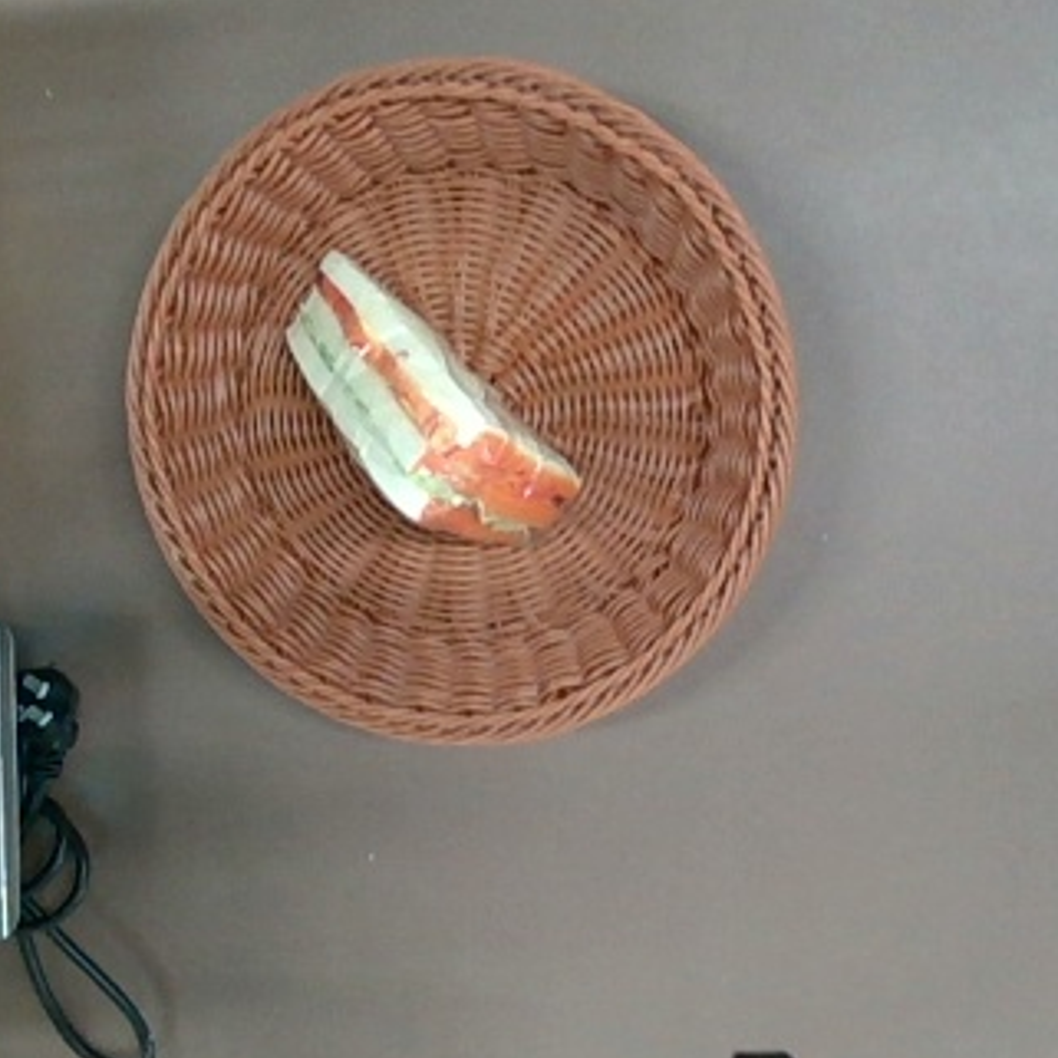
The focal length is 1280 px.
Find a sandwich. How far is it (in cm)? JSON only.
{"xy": [430, 410], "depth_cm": 50.8}
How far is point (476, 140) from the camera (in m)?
0.559
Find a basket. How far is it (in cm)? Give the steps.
Location: (245, 552)
Edge pixels: (461, 64), (461, 743)
Size in the image = 743 − 64 = 679 px
True size ≈ 29.2 cm
Depth = focal length × true size ÷ size in the image = 1280 × 29.2 ÷ 679 = 55.0 cm
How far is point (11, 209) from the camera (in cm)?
60.8
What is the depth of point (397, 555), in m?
0.618
